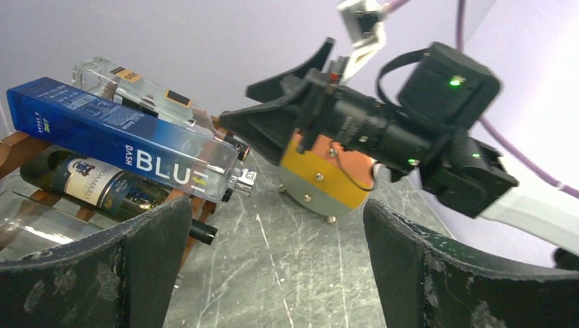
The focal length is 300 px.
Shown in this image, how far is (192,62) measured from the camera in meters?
0.712

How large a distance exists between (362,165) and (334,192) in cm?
10.5

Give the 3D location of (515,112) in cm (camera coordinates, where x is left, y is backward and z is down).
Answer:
(-62.0, -79.6, -14.6)

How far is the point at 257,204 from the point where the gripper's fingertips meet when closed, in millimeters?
613

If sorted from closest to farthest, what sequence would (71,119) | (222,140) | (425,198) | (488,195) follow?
1. (488,195)
2. (71,119)
3. (222,140)
4. (425,198)

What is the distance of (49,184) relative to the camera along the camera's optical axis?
1.398 feet

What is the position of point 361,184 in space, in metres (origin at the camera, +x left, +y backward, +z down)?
(-0.164, -0.665, 0.043)

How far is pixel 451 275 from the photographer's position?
6.7 centimetres

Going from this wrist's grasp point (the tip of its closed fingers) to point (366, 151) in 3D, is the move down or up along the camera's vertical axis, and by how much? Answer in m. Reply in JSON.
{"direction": "up", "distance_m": 0.032}

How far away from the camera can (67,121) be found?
35.2 cm

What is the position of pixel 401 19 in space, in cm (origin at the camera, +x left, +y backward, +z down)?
(-30.9, -80.4, -40.3)

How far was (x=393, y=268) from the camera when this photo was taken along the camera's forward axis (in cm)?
10.5

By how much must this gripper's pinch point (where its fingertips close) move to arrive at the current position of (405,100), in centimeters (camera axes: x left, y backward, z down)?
(-11.6, -12.7, -7.9)

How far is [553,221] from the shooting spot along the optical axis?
28.6 cm

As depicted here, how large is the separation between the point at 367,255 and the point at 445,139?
52.6 centimetres

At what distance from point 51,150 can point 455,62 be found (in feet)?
1.714

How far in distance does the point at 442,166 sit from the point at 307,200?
48.8 centimetres

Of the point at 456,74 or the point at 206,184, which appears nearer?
the point at 456,74

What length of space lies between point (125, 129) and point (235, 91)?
1.559 feet

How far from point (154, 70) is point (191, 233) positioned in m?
0.438

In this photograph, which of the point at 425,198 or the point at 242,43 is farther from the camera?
the point at 425,198

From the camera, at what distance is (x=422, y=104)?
0.886 ft

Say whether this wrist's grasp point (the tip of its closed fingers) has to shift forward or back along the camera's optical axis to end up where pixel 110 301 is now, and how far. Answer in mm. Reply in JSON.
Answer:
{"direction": "back", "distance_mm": 68}

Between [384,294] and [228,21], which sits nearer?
[384,294]

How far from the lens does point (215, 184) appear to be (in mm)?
373

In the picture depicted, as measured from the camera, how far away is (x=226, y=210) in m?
0.707

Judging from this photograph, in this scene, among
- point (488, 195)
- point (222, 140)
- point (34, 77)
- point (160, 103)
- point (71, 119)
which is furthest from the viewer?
point (34, 77)
